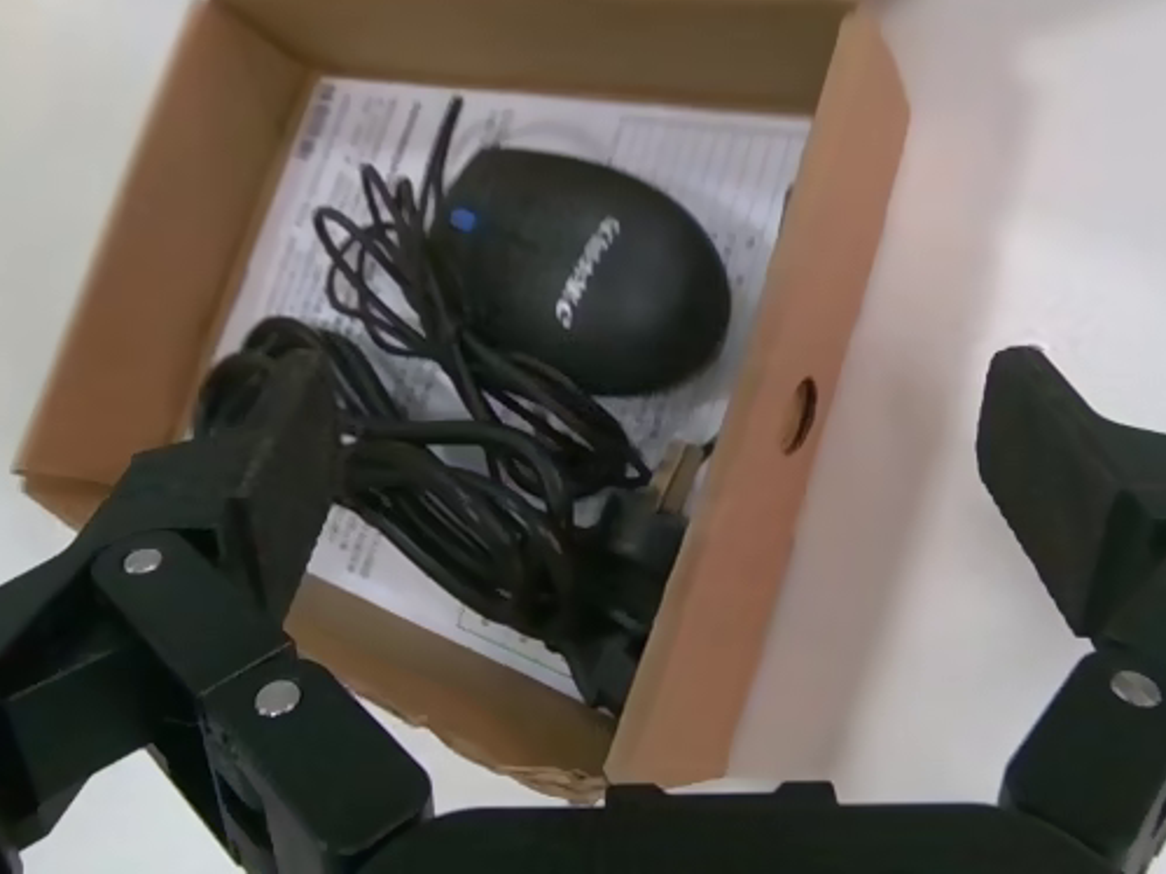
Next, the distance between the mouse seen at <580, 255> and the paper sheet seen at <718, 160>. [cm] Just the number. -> 5.9
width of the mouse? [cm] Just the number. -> 5.3
